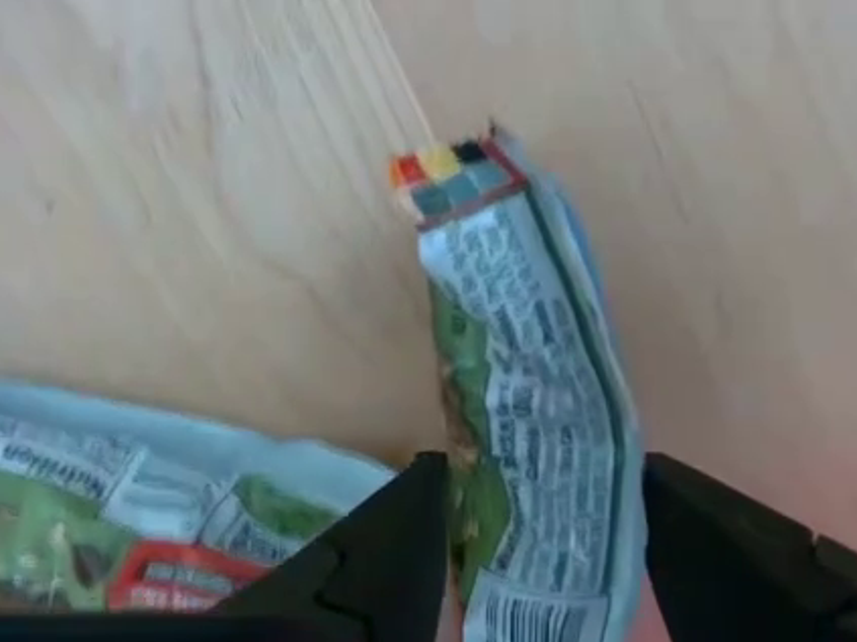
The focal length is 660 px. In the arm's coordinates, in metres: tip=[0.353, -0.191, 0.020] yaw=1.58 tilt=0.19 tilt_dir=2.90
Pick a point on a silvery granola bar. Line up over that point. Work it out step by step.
Silvery granola bar: pixel (529, 406)
Where the gripper would land: (544, 476)
Offset right in the picture ≈ -0.003 m
Offset up in the picture ≈ 0.014 m
Picture right, in the arm's axes = (cos(yaw), sin(yaw)) = (cos(1.58), sin(1.58)) = (-0.009, 1.000)
Picture up, in the arm's axes = (-sin(yaw), cos(yaw)) = (-1.000, -0.009)
Move = offset right × picture right + offset up × picture up = -0.003 × (-0.009, 1.000) + 0.014 × (-1.000, -0.009) = (-0.014, -0.003) m
New position = tip + move = (0.353, -0.191) + (-0.014, -0.003) = (0.339, -0.194) m
Length of the move = √((-0.014)² + (-0.003)²) = 0.014 m
Lined up before moving (within 0.02 m)? 0.014 < 0.02, so yes
